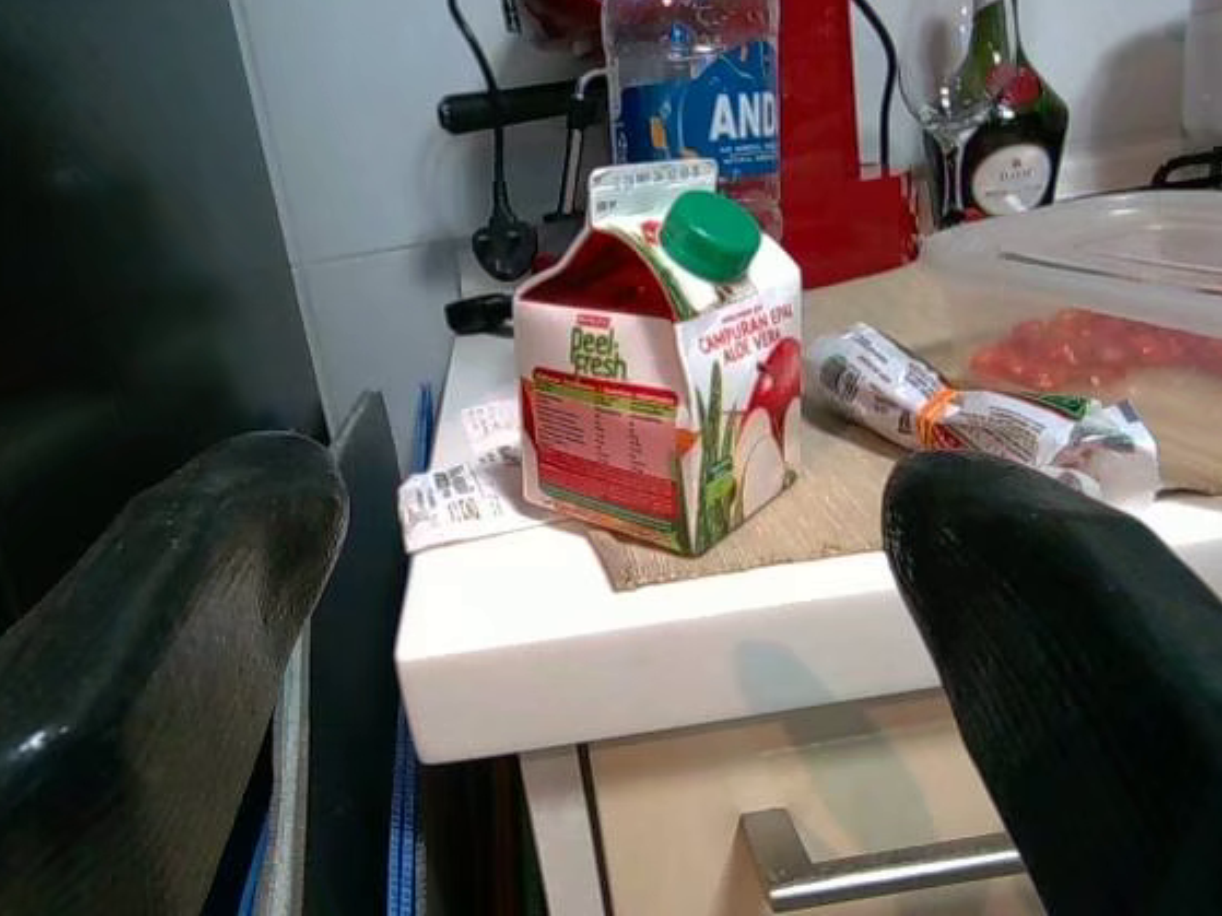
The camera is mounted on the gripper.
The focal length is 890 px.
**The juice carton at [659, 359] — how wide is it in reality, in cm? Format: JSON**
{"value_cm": 8.5}

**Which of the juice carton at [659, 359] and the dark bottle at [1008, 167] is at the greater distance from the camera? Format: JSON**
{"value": "dark bottle"}

